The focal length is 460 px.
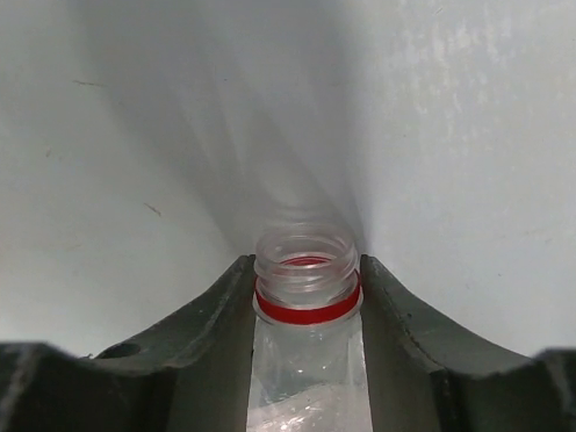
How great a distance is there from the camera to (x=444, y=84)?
12.2cm

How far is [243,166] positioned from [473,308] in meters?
0.101

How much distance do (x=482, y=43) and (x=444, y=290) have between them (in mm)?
87

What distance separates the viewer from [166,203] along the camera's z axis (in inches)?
5.83

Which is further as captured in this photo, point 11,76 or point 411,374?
point 11,76

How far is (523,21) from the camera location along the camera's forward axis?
0.368 ft

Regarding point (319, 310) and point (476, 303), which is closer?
point (319, 310)

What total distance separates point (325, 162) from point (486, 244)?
0.207 ft

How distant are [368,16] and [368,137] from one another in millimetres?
33

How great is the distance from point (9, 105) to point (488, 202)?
0.146 metres

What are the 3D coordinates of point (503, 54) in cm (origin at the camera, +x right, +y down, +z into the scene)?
(5.7, -4.3, 11.7)

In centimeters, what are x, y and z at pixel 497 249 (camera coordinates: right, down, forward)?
(7.2, 1.1, 15.1)

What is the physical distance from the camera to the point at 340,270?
14.5cm

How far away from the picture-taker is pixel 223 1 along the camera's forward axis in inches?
4.50

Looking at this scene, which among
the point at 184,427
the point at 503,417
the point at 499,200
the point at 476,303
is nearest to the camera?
the point at 503,417

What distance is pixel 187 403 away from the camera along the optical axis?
0.208ft

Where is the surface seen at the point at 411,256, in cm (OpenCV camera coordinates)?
(4.3, 1.4, 15.5)

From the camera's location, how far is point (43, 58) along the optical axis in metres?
0.125

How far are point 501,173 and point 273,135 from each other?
7.1 cm

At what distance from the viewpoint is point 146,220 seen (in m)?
0.152

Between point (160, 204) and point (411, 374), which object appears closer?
point (411, 374)

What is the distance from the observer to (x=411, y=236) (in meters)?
0.150

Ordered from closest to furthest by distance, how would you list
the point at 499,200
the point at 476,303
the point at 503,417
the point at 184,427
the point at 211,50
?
the point at 503,417
the point at 184,427
the point at 211,50
the point at 499,200
the point at 476,303
